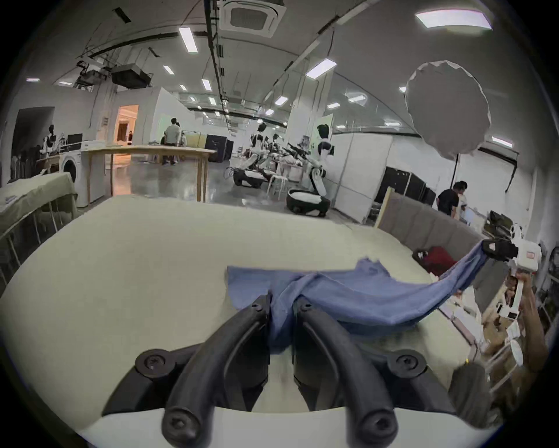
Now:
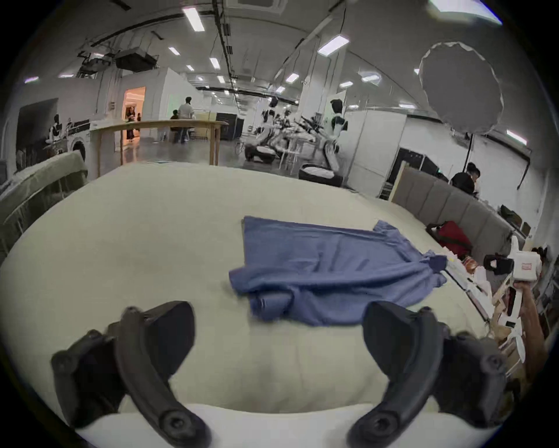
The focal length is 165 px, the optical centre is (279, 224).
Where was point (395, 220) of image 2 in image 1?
[380, 252]
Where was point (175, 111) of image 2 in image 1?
[164, 132]
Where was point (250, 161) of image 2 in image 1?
[238, 185]
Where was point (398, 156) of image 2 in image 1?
[385, 175]
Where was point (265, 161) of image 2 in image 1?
[254, 185]
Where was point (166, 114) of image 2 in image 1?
[157, 134]
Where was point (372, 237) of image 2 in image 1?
[354, 277]
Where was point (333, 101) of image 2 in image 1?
[319, 127]
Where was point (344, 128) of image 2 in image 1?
[330, 152]
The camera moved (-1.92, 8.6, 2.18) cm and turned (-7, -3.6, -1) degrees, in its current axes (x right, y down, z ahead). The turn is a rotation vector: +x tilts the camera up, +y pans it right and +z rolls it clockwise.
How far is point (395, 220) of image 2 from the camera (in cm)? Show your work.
Match in image 1: (380, 252)
Lens distortion: too large to triangulate
Estimated depth ≈ 79.0 cm
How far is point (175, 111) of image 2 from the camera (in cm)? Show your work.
Match in image 1: (164, 132)
Lens distortion: too large to triangulate
Estimated depth ≈ 410.6 cm
